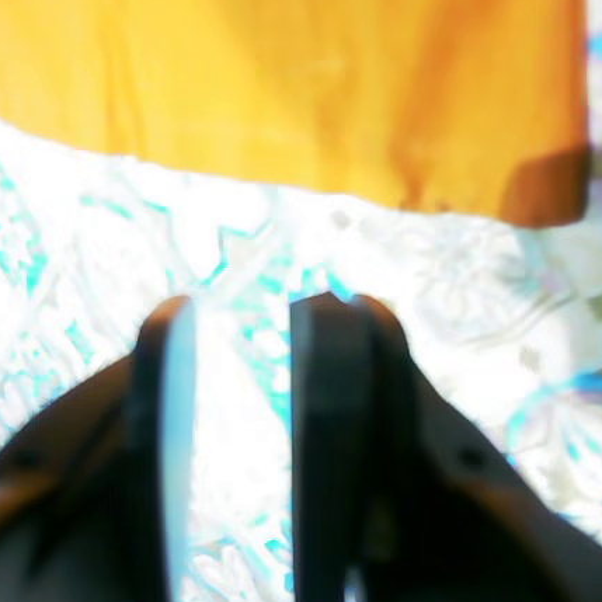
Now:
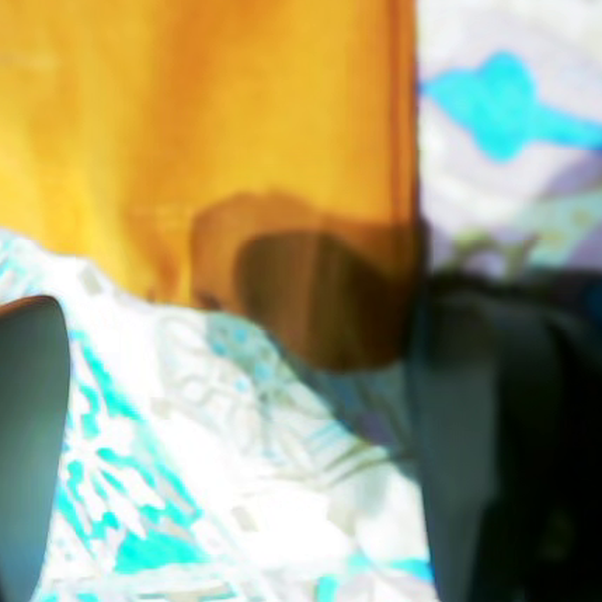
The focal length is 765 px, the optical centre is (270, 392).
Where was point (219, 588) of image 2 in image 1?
hidden
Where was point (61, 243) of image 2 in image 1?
[330, 185]
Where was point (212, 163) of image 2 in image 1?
[452, 109]
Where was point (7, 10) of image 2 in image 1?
[312, 34]
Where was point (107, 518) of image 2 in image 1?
hidden
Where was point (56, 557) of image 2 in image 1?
[273, 472]
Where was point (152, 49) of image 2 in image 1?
[416, 44]
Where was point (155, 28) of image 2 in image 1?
[419, 30]
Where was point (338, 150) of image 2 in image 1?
[539, 85]
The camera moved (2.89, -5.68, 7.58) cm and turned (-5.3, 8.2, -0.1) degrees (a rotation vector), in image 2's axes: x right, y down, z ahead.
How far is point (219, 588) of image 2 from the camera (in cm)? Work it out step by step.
Match in image 1: hidden, so can't triangulate
Depth by eye ≈ 20.8 cm
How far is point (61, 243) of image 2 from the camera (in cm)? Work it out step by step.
Match in image 1: (330, 185)
Lens distortion: small
With the camera's turn undone = (330, 185) rotated by (5.3, -8.2, 0.1) degrees = (221, 107)
Disparity in x = 221 - 61 = 160 px
Pixels from centre = 221 - 270 = -49 px
Depth = (focal length × move right - pixels from centre × move ahead) / disparity = (765 × 2.89 - (-49) × 7.58) / 160 = (2210.85 - (-371.42)) / 160 = 2582.27 / 160 = 16.1 cm
